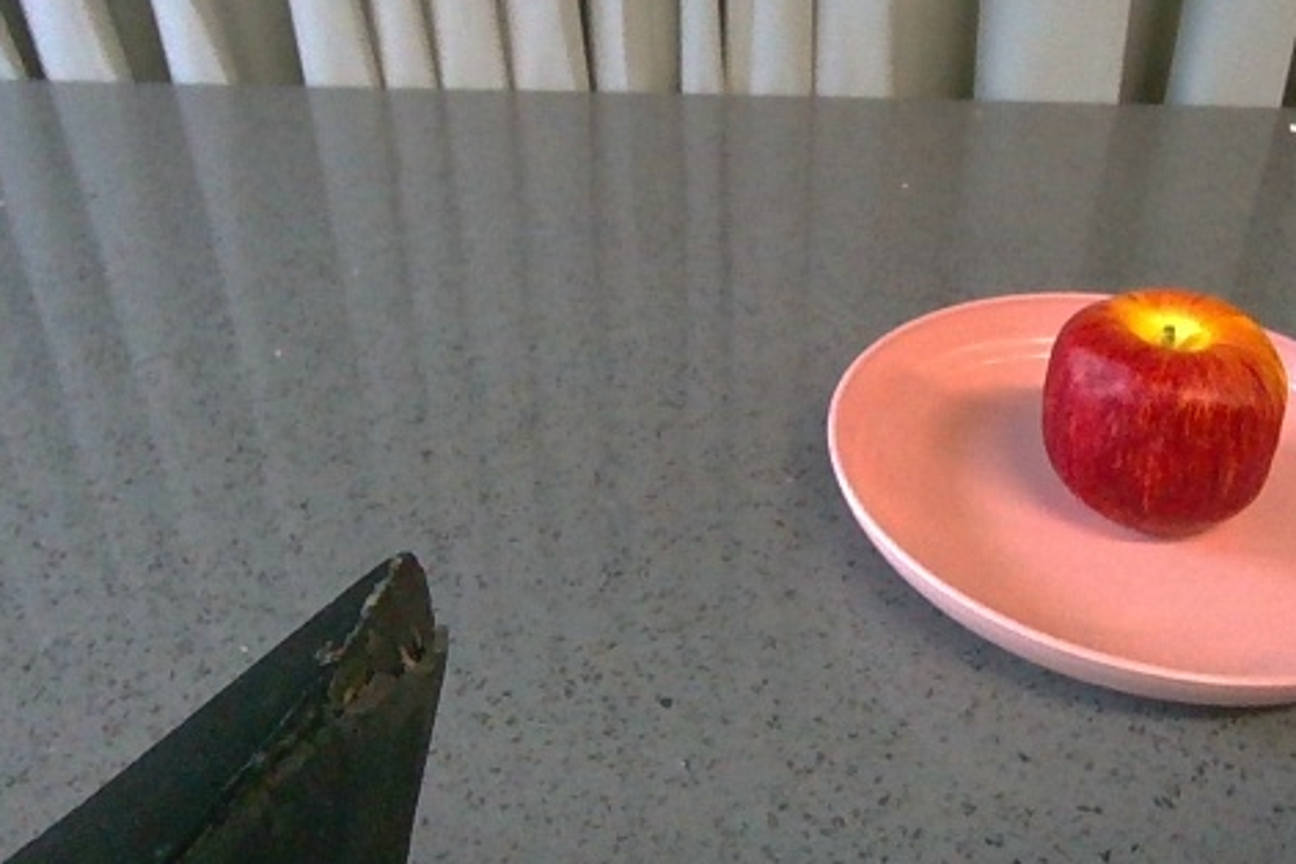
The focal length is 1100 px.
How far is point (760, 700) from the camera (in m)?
0.29
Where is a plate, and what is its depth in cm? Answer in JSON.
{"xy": [969, 491], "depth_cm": 35.8}
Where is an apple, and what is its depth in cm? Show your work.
Position in the image: (1162, 414)
Opposite edges: (1138, 529), (1186, 292)
Apparent span = √((1186 − 1138)² + (529 − 292)²) = 242 px
True span ≈ 7.2 cm
Distance = focal length × true span ÷ apparent span = 1100 × 7.2 ÷ 242 = 32.7 cm
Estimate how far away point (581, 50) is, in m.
0.74
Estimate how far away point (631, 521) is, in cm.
35.2
